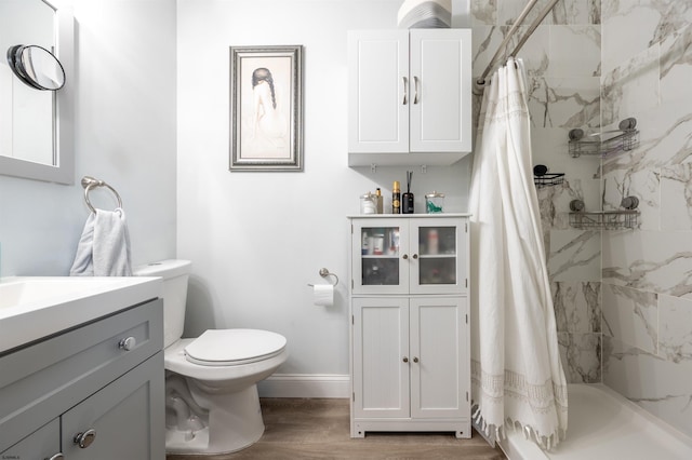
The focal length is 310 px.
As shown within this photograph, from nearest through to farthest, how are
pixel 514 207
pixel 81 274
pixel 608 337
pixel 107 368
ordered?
pixel 107 368
pixel 81 274
pixel 514 207
pixel 608 337

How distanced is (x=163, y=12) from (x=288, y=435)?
2484 mm

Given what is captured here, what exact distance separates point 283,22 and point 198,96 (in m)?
0.71

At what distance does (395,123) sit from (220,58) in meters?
1.21

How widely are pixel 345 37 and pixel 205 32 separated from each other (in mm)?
873

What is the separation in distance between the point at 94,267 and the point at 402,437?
161 centimetres

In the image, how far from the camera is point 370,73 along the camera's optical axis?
1617 mm

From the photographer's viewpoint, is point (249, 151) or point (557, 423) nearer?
point (557, 423)

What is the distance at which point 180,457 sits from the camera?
57.8 inches

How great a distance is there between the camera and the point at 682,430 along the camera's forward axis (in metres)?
1.40

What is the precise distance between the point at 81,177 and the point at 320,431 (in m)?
1.65

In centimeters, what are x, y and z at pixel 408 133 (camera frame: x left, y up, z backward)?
(-32, 50, -163)

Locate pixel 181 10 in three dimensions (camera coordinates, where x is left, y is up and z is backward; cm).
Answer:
(103, 138, -196)

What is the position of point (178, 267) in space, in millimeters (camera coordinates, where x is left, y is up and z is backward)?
(879, -196, -1647)

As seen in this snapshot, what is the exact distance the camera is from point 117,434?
32.8 inches

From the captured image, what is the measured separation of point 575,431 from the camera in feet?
4.99

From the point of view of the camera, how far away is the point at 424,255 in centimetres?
158

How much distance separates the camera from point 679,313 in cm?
143

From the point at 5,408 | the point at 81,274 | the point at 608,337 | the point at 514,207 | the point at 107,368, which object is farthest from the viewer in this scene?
the point at 608,337

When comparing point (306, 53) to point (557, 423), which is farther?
point (306, 53)

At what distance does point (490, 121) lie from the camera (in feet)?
5.42

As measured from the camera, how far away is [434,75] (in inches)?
63.7

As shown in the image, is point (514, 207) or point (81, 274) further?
point (514, 207)
